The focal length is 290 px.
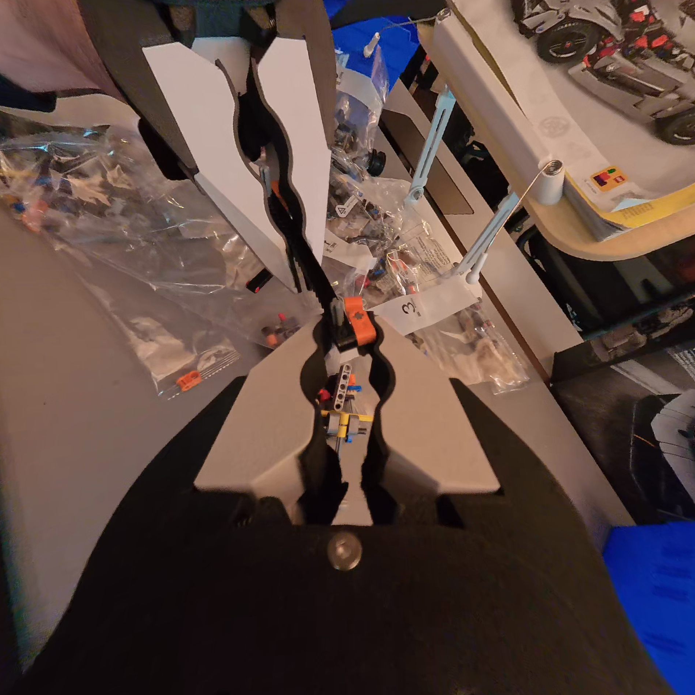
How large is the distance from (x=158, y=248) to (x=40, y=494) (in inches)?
7.16

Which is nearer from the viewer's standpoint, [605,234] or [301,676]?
[301,676]

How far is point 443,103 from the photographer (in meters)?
0.315

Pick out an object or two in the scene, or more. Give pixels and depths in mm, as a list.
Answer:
- booklet [634, 212]: 191 mm
- numbered label [422, 309]: 336 mm
- small coloured sticker [604, 180]: 203 mm

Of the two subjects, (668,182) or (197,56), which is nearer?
(197,56)

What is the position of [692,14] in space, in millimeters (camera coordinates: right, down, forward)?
(239, -231, 202)

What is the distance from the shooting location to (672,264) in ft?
2.951

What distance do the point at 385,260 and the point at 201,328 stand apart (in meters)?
0.206

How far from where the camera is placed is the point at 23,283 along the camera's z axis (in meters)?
0.196

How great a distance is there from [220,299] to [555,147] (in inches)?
11.26

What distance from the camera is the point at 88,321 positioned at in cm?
20.3

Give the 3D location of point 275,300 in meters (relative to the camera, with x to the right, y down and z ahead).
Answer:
(-0.066, -0.044, 0.272)

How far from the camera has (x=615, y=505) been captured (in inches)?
13.98

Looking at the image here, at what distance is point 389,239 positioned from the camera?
1.072 ft

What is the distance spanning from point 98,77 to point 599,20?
337 millimetres

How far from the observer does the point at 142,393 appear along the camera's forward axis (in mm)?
199

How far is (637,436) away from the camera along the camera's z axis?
0.337 meters

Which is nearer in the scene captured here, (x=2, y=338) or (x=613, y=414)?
(x=2, y=338)
